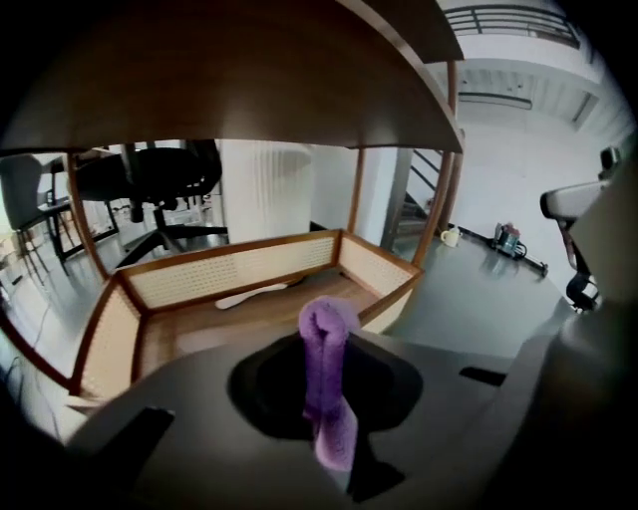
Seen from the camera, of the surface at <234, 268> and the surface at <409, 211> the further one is the surface at <409, 211>.
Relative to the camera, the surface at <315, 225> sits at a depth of 29.3 in.
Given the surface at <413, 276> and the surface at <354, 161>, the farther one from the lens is the surface at <354, 161>.
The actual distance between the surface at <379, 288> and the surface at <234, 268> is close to 13.5 in.
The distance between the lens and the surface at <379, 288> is 14.2 in.
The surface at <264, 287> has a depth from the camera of 13.6 in.
